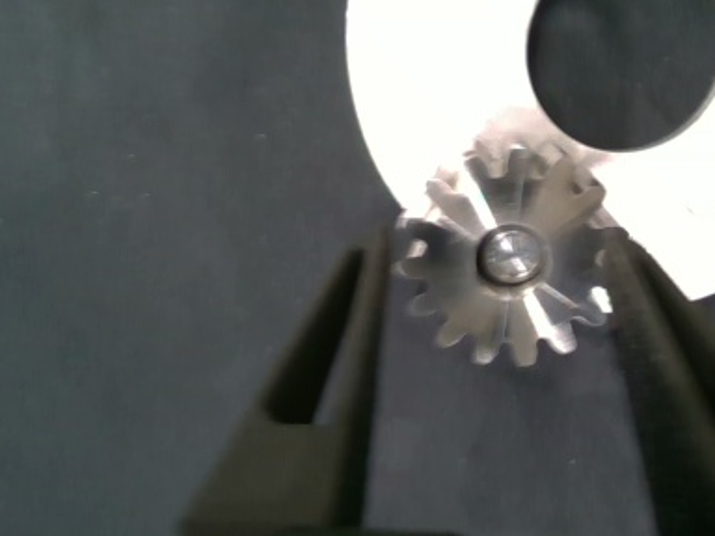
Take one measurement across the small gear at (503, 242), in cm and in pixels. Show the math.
Physical size ≈ 4.1 cm
Opposite edges: (499, 349), (508, 150)
Size in the image = √((508 − 499)² + (349 − 150)²) = 199 px
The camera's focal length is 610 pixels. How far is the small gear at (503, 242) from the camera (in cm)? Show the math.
Depth = focal length × physical size ÷ size in the image = 610 × 4.1 ÷ 199 = 12.6 cm
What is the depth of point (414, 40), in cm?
15.2
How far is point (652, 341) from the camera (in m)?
0.10
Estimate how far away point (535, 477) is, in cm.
18.9
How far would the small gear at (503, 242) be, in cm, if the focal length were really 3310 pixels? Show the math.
Depth = focal length × physical size ÷ size in the image = 3310 × 4.1 ÷ 199 = 68.2 cm
